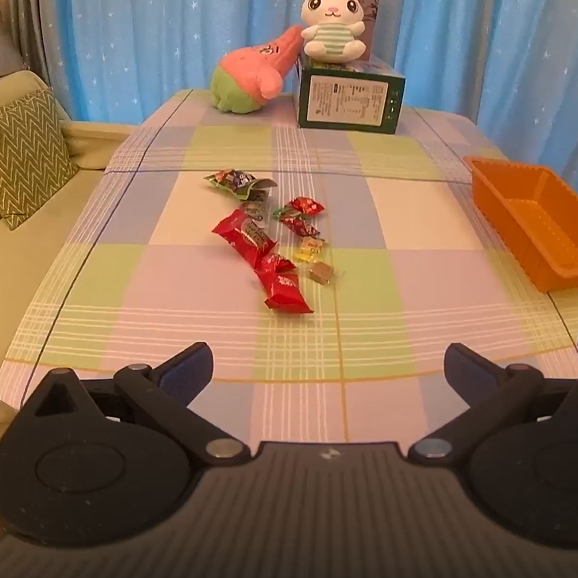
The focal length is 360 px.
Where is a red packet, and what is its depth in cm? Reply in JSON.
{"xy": [236, 230], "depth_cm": 37.4}
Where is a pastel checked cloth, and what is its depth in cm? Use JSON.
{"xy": [141, 281], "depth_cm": 35.3}
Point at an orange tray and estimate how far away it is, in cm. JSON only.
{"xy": [557, 238], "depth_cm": 51.5}
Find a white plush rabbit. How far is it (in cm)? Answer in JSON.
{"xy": [332, 14], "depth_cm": 56.4}
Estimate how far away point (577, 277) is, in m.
0.380
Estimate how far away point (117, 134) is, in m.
1.017
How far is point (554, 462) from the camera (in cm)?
4.7
